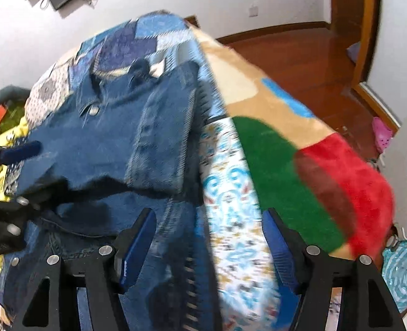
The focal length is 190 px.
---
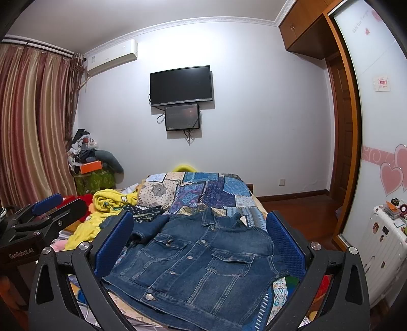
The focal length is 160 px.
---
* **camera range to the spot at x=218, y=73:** 160 centimetres
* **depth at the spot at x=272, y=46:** 143 centimetres
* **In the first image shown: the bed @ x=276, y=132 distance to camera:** 20 centimetres
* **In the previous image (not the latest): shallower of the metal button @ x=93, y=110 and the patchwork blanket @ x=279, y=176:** the patchwork blanket
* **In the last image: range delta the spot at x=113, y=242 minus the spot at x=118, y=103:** -169 centimetres
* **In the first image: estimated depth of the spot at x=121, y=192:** 19 centimetres
